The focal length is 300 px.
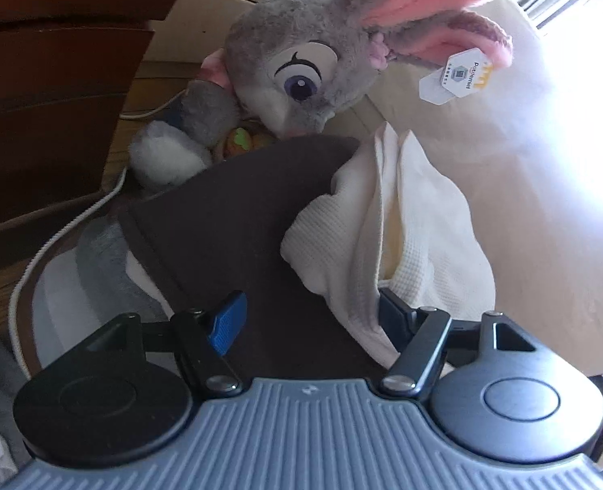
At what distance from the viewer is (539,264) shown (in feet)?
1.332

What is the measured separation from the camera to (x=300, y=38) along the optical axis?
0.266 metres

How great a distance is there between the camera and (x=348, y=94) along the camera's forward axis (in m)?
0.319

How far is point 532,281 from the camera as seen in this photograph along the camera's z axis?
0.418 m

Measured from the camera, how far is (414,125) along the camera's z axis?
461 mm

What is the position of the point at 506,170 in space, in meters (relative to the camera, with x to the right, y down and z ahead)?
(0.333, -0.117, 0.406)

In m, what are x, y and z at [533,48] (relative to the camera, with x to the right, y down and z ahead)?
(0.404, -0.336, 0.327)

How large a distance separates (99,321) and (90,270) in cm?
4.9

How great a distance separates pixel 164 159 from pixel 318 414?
0.262m

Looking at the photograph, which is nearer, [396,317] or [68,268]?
[396,317]

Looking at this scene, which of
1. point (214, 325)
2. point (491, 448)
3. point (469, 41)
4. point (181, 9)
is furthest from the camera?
point (181, 9)

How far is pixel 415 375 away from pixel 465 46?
0.312 metres

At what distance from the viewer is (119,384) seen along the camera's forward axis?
0.056 meters

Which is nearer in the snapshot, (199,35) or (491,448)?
(491,448)

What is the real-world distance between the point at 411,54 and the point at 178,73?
1.391ft

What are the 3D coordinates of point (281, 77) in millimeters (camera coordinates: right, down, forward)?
(-22, -180, 296)

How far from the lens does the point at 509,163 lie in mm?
400

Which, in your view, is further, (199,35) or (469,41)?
(199,35)

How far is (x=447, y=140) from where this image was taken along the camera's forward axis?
1.450 ft

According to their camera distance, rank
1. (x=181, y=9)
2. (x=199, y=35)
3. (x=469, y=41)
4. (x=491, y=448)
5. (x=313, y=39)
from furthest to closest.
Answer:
(x=199, y=35) > (x=181, y=9) > (x=313, y=39) > (x=469, y=41) > (x=491, y=448)

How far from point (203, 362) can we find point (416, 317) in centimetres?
7.8

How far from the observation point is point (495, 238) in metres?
0.441

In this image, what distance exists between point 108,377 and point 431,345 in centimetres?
8.5
